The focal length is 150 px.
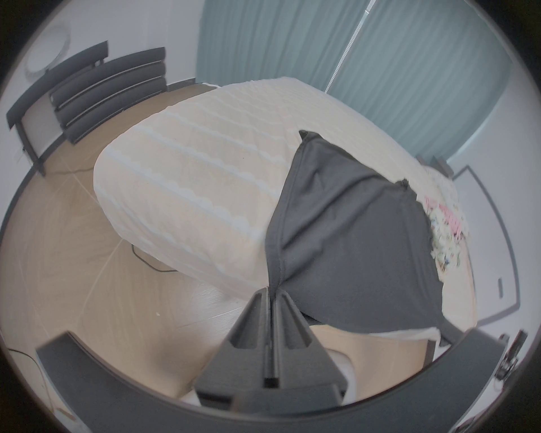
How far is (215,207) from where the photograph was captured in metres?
0.19

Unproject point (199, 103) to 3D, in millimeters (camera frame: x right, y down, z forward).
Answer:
(-188, -307, 312)

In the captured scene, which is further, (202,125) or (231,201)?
(202,125)

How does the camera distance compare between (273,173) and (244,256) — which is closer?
(244,256)

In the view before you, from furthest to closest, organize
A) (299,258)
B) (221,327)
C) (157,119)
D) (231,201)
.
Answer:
(221,327) → (157,119) → (231,201) → (299,258)

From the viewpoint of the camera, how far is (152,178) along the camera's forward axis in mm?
181

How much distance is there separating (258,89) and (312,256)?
2.215 feet

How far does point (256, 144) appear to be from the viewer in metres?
0.28

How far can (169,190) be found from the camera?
7.17 inches

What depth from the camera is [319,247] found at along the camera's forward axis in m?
0.20

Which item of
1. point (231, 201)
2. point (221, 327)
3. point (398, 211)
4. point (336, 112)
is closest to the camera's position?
point (231, 201)

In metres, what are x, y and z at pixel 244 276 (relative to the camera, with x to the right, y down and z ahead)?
(-0.035, 0.083, 0.193)

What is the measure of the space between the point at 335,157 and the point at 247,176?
0.23m

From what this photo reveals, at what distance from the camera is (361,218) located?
0.860 ft

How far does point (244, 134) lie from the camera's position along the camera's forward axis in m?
0.29

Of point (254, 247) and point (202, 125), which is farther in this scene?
point (202, 125)

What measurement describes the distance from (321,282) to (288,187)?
0.15 m

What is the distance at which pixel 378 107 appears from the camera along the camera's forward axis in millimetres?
1064

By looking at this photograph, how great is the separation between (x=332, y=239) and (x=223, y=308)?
0.48m

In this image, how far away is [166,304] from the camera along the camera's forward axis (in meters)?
0.42

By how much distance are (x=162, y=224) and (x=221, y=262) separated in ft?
0.33

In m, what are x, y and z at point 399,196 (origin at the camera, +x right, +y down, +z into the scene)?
(0.429, -0.066, 0.382)

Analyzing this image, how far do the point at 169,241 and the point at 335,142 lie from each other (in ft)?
1.63
